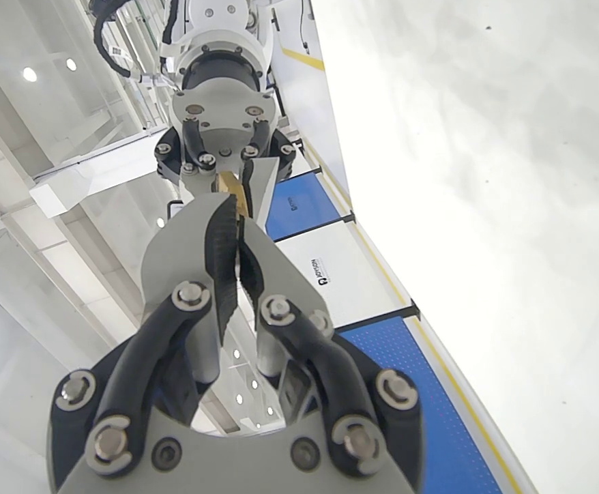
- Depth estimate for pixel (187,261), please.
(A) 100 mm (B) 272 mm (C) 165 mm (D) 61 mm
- A
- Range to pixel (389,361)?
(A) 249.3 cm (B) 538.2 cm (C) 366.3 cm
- A
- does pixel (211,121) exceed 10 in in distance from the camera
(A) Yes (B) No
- B
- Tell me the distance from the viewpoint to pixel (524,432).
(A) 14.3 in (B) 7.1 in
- A
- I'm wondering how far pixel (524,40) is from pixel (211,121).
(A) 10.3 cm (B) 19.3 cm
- B
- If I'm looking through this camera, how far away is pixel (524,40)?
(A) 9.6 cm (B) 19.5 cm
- B
